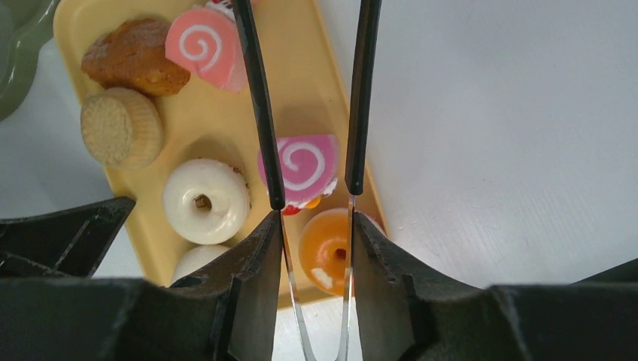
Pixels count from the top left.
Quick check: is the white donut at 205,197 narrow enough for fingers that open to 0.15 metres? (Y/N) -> Y
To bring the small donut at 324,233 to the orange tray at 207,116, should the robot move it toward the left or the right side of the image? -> left
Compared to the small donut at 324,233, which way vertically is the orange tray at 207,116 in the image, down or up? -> up
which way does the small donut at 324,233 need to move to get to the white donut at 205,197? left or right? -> left
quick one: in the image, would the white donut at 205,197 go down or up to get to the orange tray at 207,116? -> up
